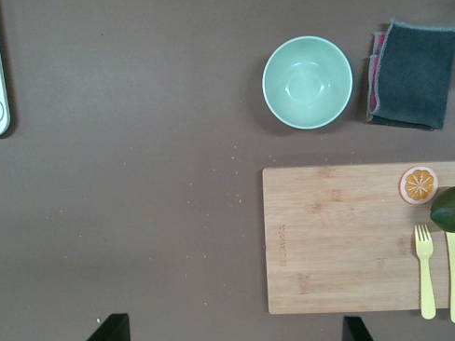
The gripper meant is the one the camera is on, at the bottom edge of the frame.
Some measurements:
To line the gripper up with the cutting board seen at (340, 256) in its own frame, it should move 14 cm right and 9 cm down.
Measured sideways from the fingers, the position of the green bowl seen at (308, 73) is 8 cm right.
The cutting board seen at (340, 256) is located 43 cm from the end effector's fingertips.
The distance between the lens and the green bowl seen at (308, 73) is 51 cm.
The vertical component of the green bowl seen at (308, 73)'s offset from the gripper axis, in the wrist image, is 19 cm up.
